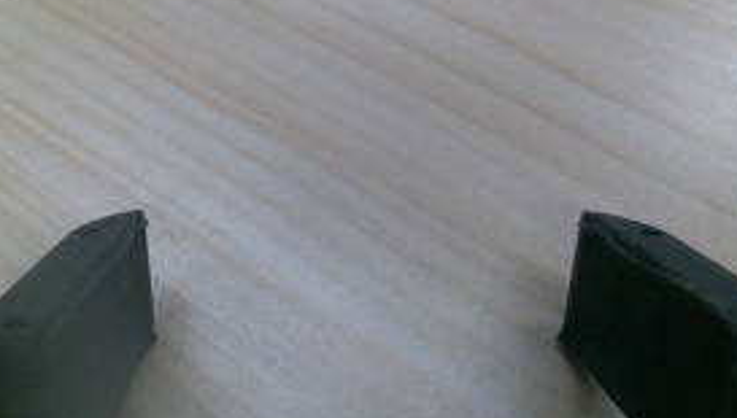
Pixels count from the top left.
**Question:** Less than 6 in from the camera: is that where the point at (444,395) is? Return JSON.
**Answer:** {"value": true}

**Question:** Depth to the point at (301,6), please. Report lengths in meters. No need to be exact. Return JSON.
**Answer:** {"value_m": 0.14}

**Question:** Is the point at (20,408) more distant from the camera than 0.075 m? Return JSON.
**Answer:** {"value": false}

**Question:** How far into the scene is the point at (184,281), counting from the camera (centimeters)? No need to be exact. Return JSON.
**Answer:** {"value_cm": 11}

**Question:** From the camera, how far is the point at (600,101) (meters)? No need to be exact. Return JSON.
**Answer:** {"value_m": 0.14}

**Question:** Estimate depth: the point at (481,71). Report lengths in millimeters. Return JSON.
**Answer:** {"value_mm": 137}

